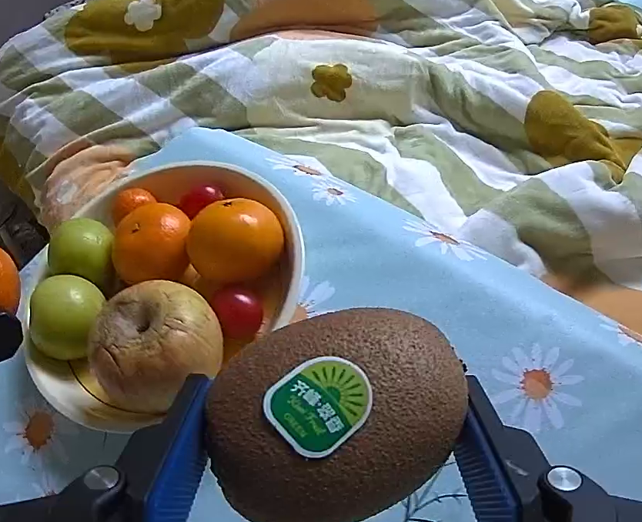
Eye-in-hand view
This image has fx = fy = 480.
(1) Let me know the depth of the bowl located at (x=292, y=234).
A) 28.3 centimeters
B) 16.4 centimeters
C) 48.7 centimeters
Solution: A) 28.3 centimeters
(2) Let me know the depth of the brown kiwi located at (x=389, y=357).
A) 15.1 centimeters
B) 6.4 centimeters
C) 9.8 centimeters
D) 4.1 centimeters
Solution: C) 9.8 centimeters
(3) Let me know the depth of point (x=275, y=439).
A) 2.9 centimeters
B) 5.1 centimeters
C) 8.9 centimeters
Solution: C) 8.9 centimeters
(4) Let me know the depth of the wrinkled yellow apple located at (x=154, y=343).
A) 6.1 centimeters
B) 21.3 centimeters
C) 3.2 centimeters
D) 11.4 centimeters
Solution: B) 21.3 centimeters
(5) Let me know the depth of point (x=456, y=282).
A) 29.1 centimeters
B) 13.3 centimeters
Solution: A) 29.1 centimeters
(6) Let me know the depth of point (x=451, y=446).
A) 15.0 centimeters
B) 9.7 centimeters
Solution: B) 9.7 centimeters
